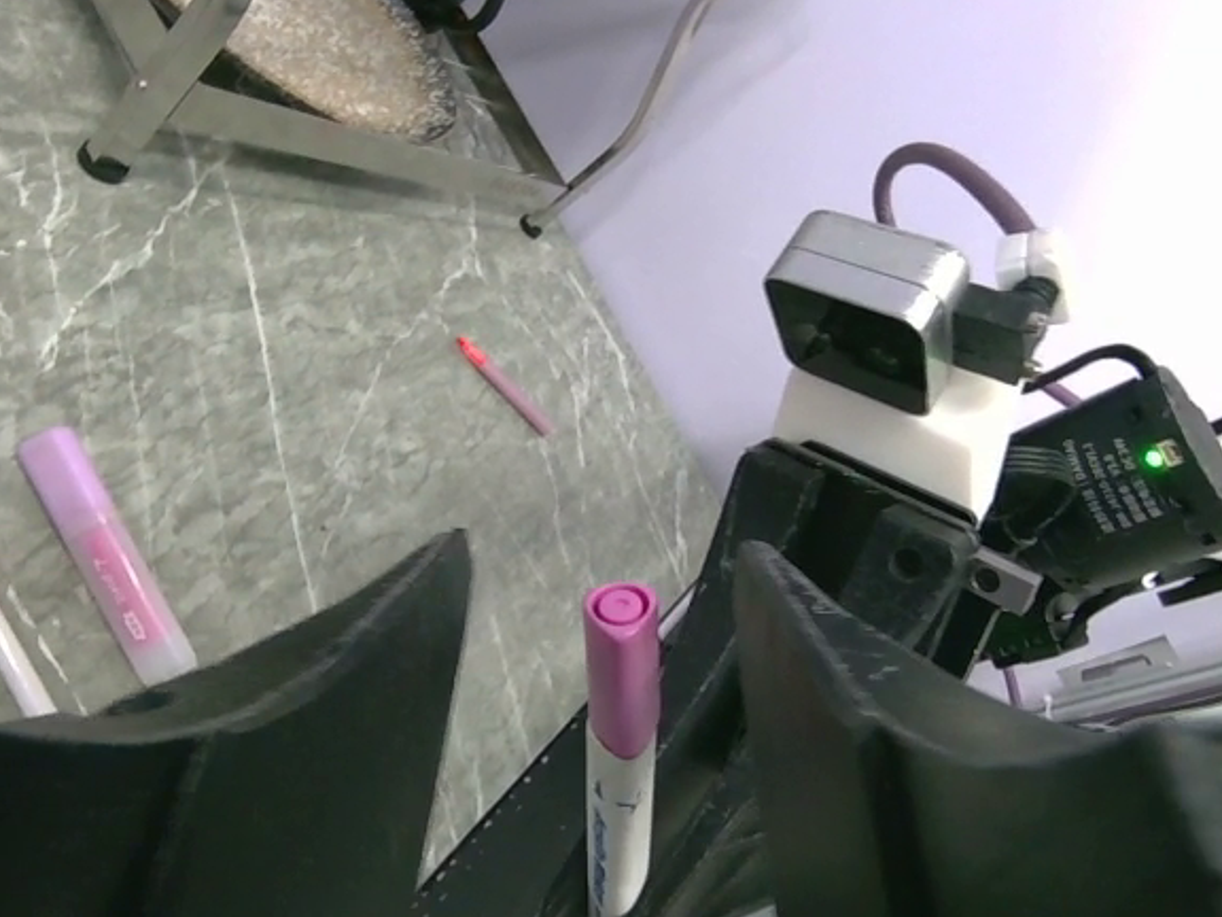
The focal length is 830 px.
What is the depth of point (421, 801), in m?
0.107
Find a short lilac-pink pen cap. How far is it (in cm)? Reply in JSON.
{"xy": [622, 610], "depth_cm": 13.0}
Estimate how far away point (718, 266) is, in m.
0.833
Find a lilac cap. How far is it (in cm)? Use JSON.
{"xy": [56, 463], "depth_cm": 34.1}
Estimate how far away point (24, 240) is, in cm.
38.8
